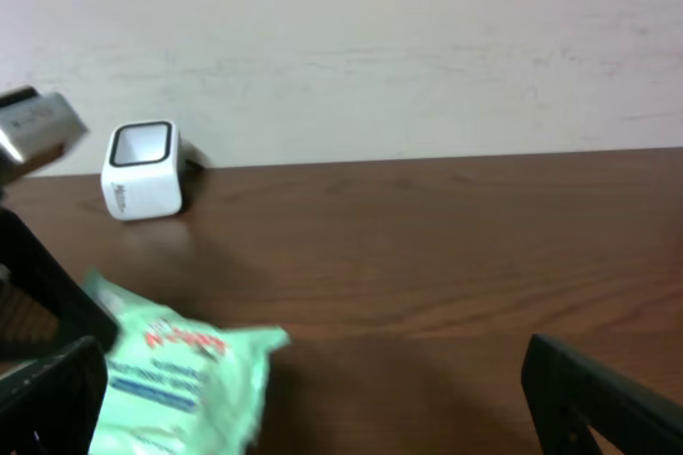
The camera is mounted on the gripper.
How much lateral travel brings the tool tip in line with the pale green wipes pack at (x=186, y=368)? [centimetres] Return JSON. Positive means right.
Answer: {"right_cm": -6.2}
